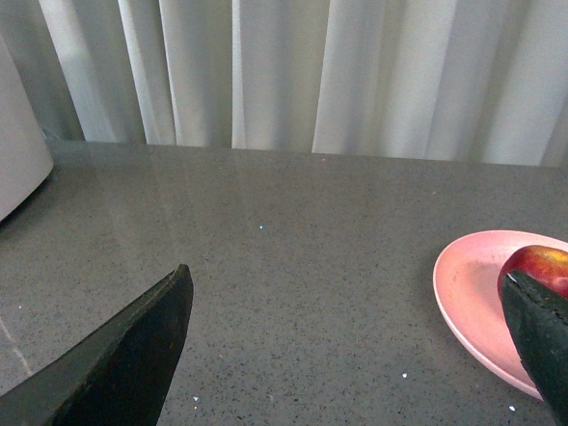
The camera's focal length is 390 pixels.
To centre the apple in a zoomed-in view, which direction should the view window pan, right or left?
Options: left | right
Answer:
right
If someone accidentally deleted half the image and the apple vanished, which half went, left or right?
Options: left | right
Answer:
right
